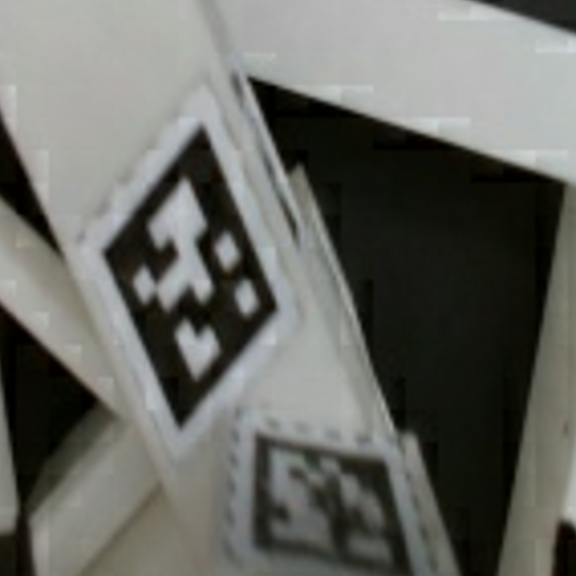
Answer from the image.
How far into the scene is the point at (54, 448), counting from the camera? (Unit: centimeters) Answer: 20.6cm or so.
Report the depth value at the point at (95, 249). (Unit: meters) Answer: Somewhere near 0.094m.
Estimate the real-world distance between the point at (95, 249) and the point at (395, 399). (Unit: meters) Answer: roughly 0.133m
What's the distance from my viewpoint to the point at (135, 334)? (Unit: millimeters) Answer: Its depth is about 96mm.
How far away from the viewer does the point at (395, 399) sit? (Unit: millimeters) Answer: 209mm or so.
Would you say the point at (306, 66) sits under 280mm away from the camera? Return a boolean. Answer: True
